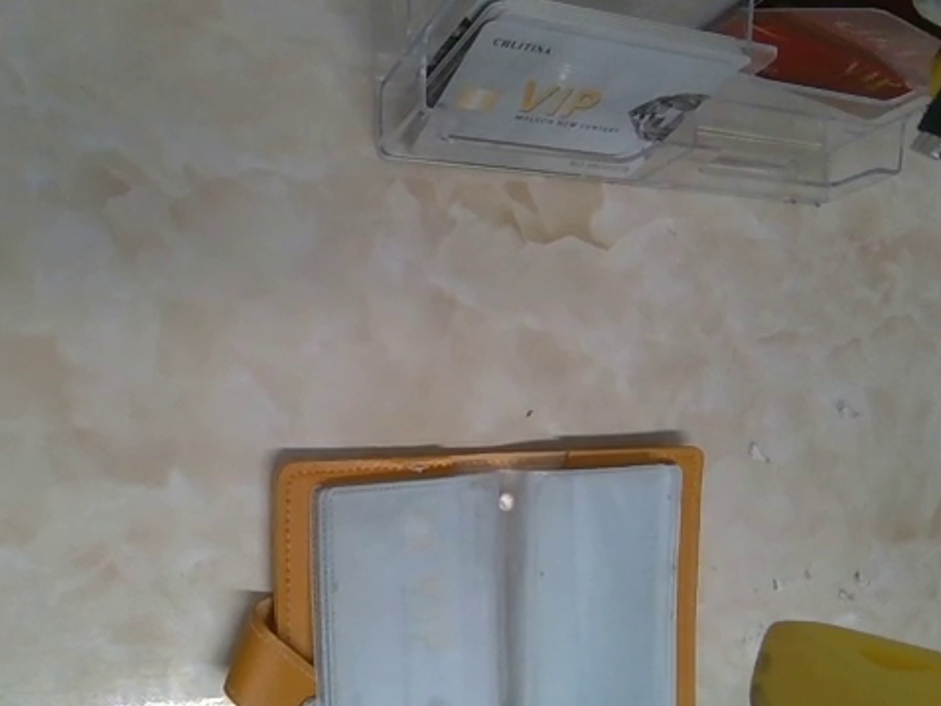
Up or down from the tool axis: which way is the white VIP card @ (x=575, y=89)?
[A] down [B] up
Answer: B
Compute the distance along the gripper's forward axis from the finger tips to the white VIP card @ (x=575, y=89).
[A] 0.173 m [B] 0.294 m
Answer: A
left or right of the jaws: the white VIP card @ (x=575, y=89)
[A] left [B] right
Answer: B
